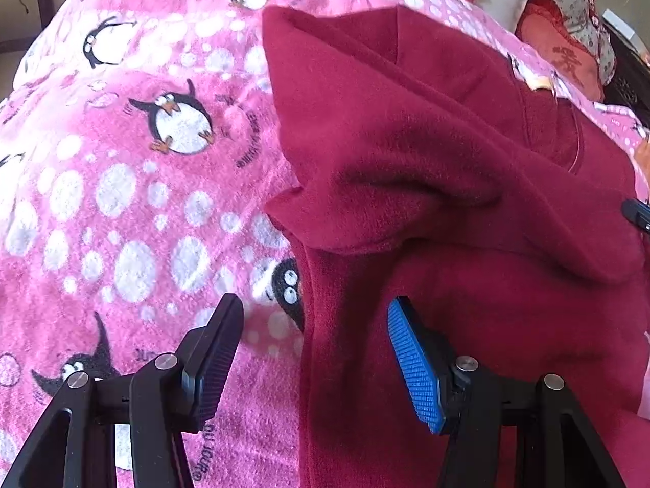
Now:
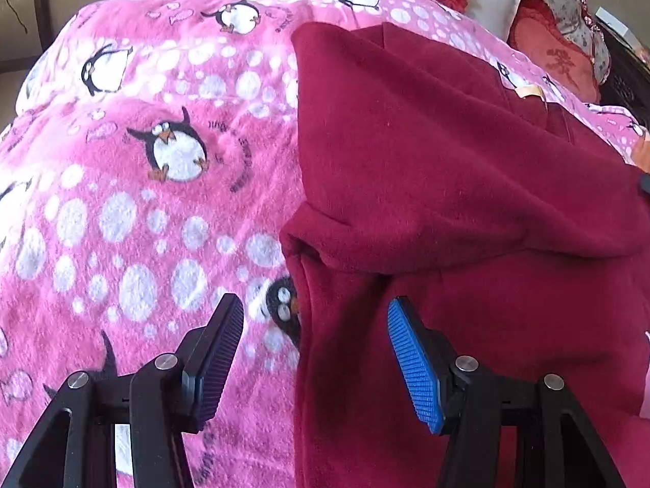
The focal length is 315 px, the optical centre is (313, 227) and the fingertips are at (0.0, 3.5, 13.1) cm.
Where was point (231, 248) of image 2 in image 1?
[236, 227]
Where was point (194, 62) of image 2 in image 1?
[202, 35]
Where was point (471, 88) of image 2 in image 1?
[484, 76]
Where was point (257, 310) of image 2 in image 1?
[262, 293]
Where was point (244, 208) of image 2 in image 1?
[251, 185]
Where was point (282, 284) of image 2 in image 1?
[289, 266]
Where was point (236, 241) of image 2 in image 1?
[242, 219]
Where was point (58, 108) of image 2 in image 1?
[57, 81]
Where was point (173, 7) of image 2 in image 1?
out of view
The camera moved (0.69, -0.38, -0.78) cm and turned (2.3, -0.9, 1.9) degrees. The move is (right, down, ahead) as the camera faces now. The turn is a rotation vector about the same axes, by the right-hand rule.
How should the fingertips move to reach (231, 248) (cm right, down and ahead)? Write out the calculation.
Same point in image 1: (236, 227)
Lens distortion: too large to triangulate
Depth by eye: about 14.4 cm
Right of the camera: about -3.9 cm
Down from the camera: about 1.0 cm
From the fingertips = (right, down, depth) - fingertips = (-3.9, 1.0, 14.4) - (0.0, 3.5, 13.1) = (-3.9, -2.5, 1.3) cm
Would closing now pinch that exact spot? no
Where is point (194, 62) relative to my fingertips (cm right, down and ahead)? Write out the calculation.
Same point in image 1: (202, 35)
Lens distortion: too large to triangulate
Depth by eye: about 18.6 cm
Right of the camera: about -8.3 cm
Down from the camera: about -11.4 cm
From the fingertips = (right, down, depth) - fingertips = (-8.3, -11.4, 18.6) - (0.0, 3.5, 13.1) = (-8.3, -14.9, 5.5) cm
Would closing now pinch that exact spot? no
